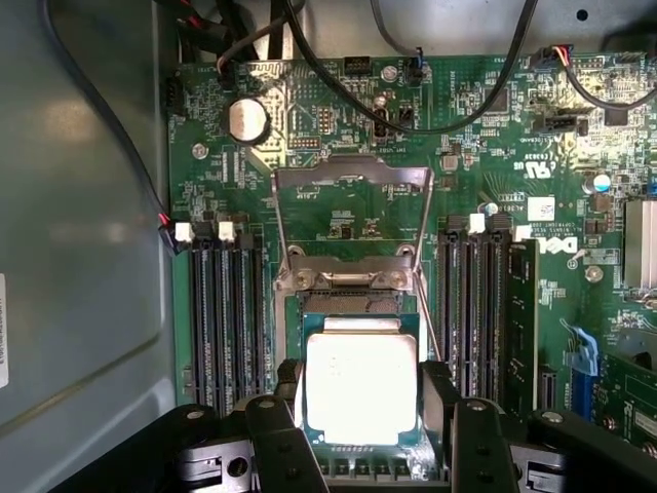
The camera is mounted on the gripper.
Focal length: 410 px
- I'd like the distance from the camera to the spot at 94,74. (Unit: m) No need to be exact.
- Around 0.14 meters.
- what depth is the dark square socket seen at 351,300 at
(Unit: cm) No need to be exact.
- 20 centimeters, roughly.
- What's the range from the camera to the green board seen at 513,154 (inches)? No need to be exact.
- Somewhere near 8 inches.
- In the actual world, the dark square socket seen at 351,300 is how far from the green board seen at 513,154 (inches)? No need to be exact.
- Somewhere around 4 inches.
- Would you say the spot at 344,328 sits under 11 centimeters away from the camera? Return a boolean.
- False
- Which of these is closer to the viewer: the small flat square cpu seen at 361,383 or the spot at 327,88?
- The small flat square cpu seen at 361,383 is nearer the lens.
